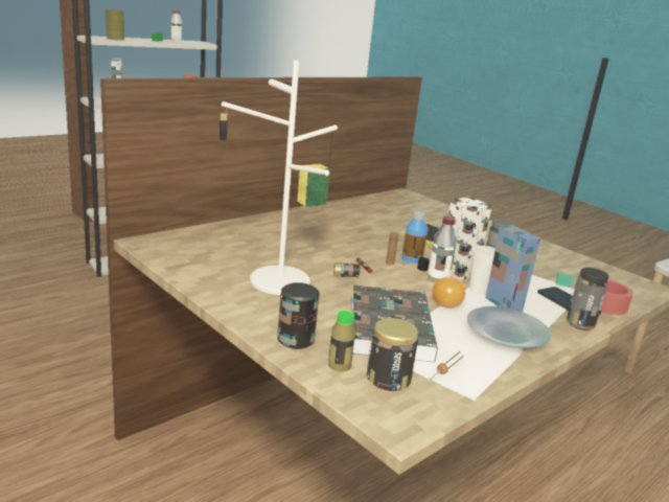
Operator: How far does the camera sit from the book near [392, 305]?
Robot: approx. 1.33 metres
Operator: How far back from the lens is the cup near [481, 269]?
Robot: approx. 1.47 metres
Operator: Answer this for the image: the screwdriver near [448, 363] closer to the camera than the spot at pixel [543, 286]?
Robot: yes
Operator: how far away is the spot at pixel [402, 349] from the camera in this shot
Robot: approx. 1.06 metres
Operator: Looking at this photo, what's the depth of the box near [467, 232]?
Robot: approx. 1.52 metres
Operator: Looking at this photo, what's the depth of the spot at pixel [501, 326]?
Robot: approx. 1.35 metres
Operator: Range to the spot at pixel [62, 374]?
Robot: approx. 2.08 metres
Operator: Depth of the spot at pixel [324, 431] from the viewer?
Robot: approx. 1.95 metres
